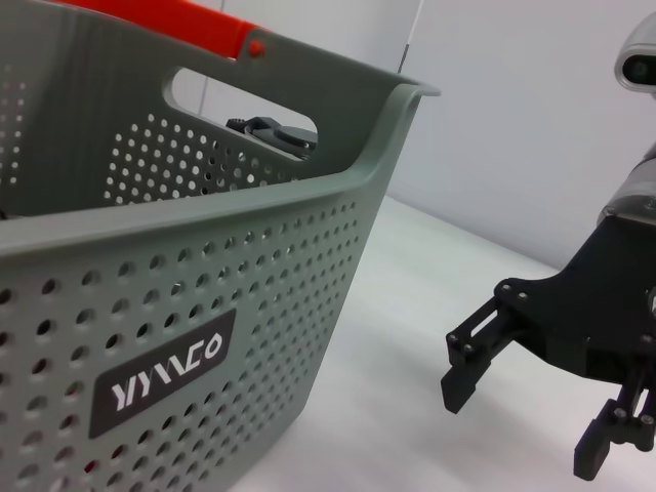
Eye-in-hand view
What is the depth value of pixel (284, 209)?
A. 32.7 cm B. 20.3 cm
B
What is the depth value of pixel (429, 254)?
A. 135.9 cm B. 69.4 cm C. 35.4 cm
B
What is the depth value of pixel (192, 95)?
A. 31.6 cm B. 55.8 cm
B
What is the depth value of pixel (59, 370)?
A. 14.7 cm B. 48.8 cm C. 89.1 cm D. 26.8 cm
A
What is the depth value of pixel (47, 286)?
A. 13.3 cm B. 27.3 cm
A
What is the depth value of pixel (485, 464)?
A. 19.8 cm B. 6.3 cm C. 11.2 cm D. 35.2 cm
D
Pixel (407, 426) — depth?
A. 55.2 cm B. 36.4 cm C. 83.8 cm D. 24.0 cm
B
